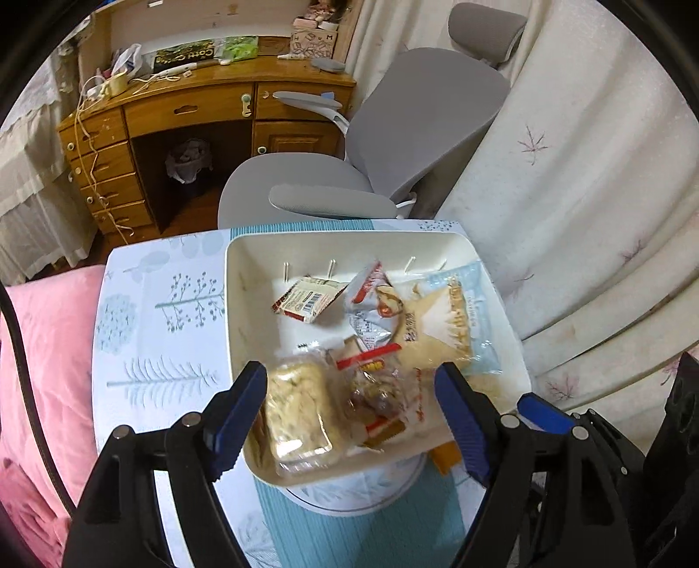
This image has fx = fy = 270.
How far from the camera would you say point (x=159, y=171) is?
0.949 m.
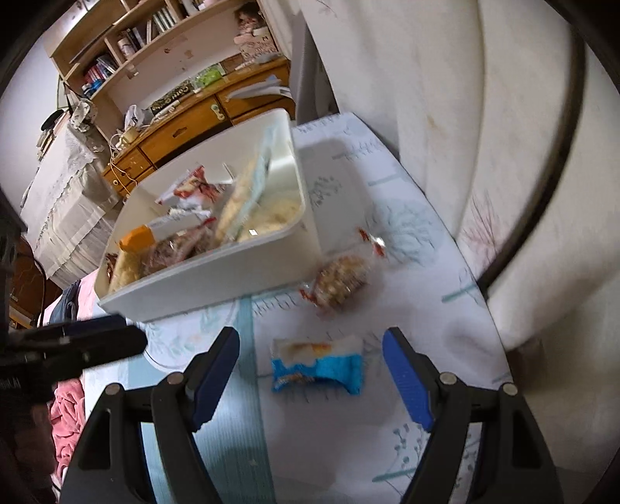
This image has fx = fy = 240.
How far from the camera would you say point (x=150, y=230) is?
0.230 m.
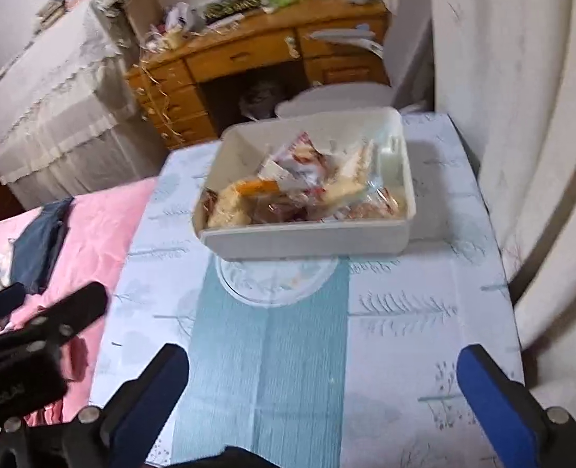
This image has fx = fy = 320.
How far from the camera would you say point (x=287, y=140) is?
0.583 m.
